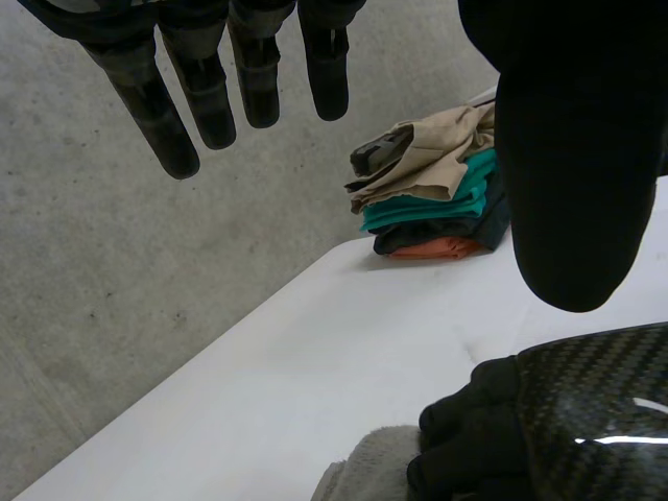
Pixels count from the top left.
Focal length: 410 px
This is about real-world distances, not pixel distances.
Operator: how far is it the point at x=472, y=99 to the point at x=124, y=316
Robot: 156.5 cm
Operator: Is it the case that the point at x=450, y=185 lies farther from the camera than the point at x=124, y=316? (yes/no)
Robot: no
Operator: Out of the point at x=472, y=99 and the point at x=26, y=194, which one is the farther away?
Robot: the point at x=472, y=99
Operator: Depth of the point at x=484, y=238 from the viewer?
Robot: 57.5 cm
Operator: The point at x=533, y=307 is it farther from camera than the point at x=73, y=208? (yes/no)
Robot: no
